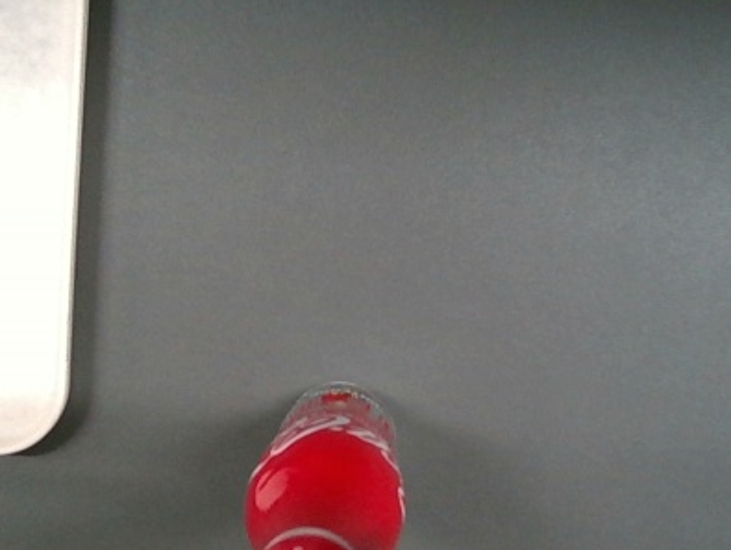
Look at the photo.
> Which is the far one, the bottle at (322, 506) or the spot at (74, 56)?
The spot at (74, 56)
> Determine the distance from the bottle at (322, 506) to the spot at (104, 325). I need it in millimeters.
About 186 mm
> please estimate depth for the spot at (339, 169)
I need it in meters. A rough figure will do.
About 0.34 m
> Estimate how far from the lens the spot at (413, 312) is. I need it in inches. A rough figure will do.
About 13 in
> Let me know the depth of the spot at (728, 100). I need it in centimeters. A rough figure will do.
About 34 cm
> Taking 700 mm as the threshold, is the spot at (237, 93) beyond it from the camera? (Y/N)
N
